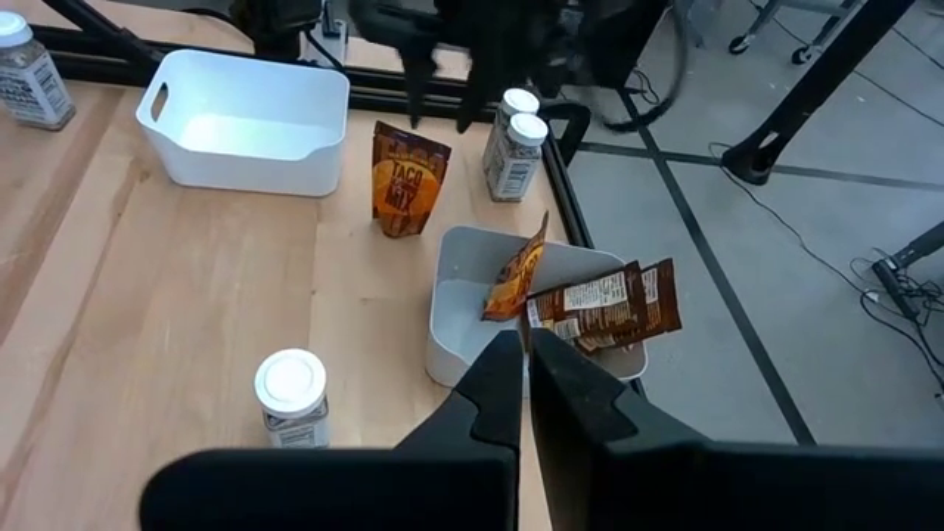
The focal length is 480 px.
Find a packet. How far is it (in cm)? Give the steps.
Pixel: (410, 157)
Opposite edges: (373, 175), (437, 196)
Size in the image = sqrt((437 - 373)^2 + (196 - 175)^2) = 67 px
Physical size: about 7.1 cm
Depth = focal length * physical size / size in the image = 480 * 7.1 / 67 = 50.9 cm
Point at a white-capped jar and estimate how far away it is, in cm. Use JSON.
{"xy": [289, 375], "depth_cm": 31.2}
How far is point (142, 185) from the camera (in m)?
0.501
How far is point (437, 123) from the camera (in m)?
0.675
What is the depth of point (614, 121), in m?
2.333
